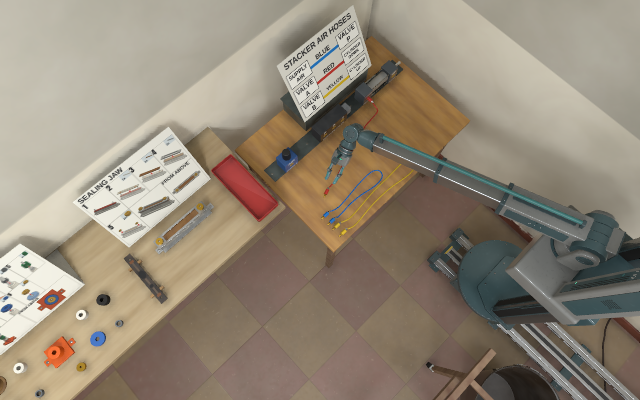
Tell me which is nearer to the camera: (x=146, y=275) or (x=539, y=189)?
(x=146, y=275)

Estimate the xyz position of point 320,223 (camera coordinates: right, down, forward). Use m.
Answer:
(0.002, 0.102, 1.905)

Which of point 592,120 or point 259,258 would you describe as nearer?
point 592,120

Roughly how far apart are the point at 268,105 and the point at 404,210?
1067 mm

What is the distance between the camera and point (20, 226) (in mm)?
1494

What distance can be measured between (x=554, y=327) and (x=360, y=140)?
1654 mm

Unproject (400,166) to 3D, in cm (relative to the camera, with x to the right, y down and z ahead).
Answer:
(36.5, -15.2, 198.6)

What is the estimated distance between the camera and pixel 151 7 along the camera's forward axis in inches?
48.30

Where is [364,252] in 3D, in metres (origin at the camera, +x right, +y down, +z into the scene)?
(0.265, 0.312, 2.606)

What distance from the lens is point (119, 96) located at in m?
1.388

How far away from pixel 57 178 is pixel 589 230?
1.775 m

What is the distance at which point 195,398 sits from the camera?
2.364 metres

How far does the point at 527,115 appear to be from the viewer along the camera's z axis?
6.280 ft

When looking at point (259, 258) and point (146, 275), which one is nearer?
point (146, 275)

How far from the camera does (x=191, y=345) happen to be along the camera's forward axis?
8.015ft

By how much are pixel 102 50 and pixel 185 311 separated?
65.60 inches

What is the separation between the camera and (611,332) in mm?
2485

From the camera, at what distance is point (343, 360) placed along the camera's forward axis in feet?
7.964

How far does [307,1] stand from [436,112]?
0.775m

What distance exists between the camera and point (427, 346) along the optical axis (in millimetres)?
2454

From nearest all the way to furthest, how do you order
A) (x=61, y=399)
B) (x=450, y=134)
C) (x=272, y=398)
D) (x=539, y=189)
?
(x=61, y=399)
(x=450, y=134)
(x=539, y=189)
(x=272, y=398)

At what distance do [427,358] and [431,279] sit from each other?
17.26 inches

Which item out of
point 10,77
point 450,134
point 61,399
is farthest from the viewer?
point 450,134
